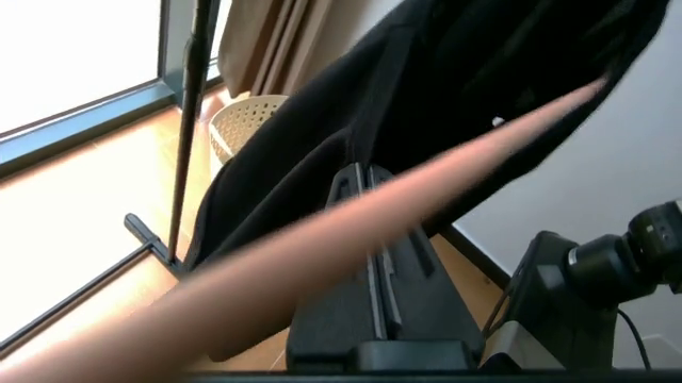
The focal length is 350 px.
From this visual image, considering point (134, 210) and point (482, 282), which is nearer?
point (134, 210)

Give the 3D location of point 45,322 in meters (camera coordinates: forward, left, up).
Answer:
(0.875, 0.747, -0.335)

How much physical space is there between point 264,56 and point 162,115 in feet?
1.545

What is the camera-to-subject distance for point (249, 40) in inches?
48.12

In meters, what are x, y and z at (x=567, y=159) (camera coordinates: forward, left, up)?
(1.152, -0.780, 0.114)

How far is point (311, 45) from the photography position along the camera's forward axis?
1.266 metres

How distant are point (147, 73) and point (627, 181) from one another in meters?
1.719

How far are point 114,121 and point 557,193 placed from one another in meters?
1.607

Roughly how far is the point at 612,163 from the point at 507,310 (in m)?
0.952

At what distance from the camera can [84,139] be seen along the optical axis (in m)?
1.164

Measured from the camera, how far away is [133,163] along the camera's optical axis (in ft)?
3.955

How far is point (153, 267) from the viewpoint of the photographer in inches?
41.18

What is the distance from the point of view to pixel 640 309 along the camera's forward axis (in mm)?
1283

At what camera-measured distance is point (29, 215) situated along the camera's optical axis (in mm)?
995

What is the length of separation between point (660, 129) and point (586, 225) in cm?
38.9

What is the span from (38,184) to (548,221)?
1.744m

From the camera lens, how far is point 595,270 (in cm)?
44.8

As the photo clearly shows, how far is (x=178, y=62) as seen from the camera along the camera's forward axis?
125.5cm

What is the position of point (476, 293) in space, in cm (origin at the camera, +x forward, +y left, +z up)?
(150.0, -61.3, -44.1)
